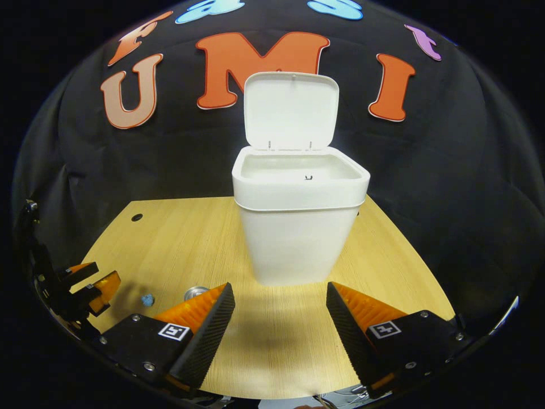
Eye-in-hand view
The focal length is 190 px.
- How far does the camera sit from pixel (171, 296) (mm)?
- Approx. 325 mm.
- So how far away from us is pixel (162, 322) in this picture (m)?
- Approx. 0.068 m.
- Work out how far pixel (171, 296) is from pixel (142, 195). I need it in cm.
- Approx. 54.7 cm.
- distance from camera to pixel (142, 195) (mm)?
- Approx. 651 mm.
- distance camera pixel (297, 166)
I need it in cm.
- Approx. 40.8 cm.
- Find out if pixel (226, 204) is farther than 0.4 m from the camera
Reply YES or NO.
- YES.
